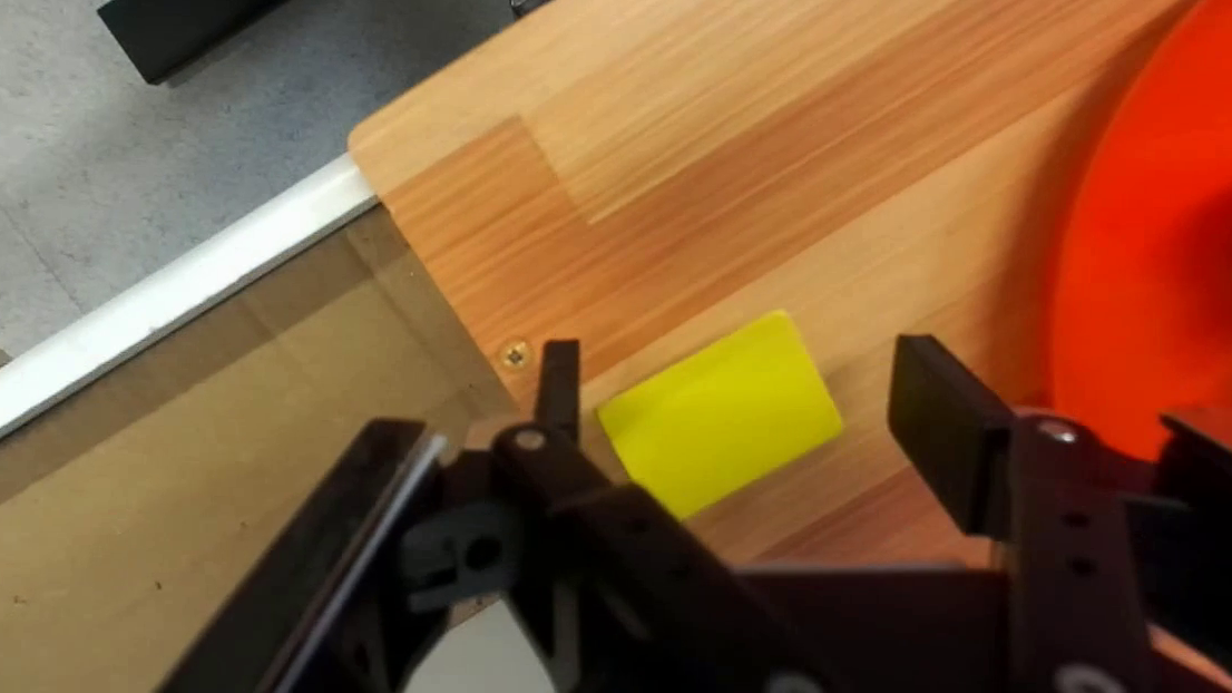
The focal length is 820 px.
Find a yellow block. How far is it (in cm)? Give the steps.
Pixel: (721, 415)
Edge pixels: (625, 471), (816, 367)
Size in pixels = sqrt((816 - 625)**2 + (471 - 367)**2) = 217 px
Physical size ~ 5.0 cm
Distance = focal length * physical size / size in pixels = 820 * 5.0 / 217 = 18.9 cm
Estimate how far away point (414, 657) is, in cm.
11.0
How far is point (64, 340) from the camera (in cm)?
19.2
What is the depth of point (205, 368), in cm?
25.8
